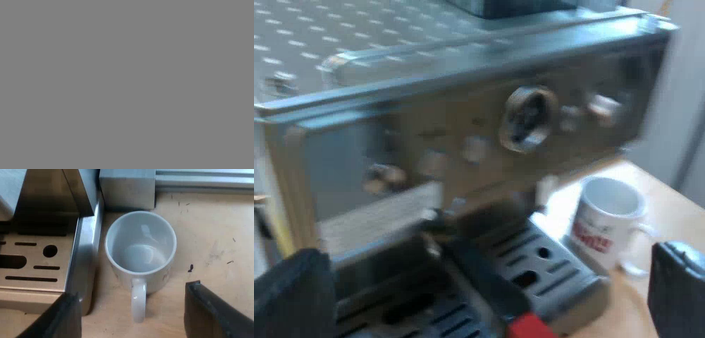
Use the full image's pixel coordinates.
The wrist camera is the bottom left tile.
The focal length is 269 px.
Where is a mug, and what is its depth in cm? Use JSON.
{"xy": [140, 251], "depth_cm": 40.3}
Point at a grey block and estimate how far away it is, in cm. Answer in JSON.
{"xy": [128, 171], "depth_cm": 37.6}
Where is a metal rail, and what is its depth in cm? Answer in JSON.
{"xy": [207, 178], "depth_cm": 42.2}
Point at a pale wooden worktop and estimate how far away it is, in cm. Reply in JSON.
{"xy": [217, 242], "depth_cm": 40.8}
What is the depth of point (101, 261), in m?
0.409
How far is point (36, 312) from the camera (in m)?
0.372
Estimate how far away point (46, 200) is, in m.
0.353
